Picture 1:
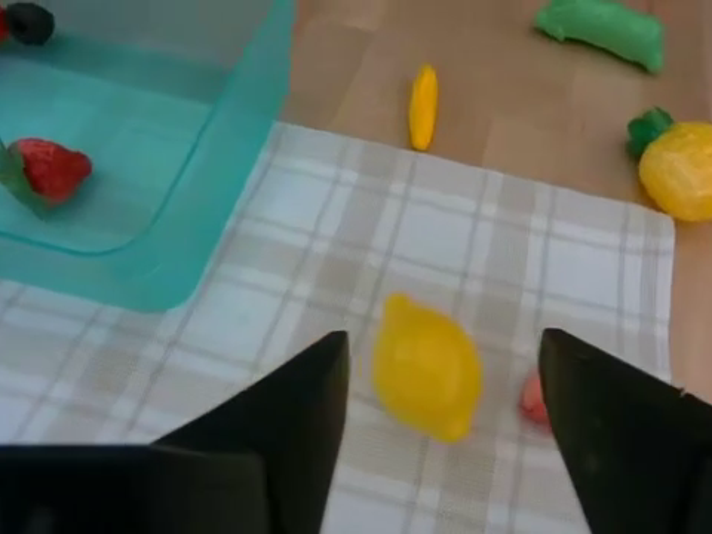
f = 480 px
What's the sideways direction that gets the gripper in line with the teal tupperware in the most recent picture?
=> left
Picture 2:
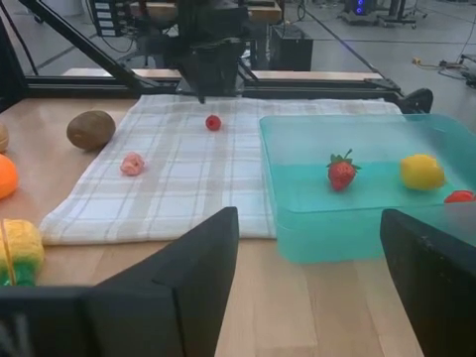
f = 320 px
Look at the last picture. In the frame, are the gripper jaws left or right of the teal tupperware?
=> left
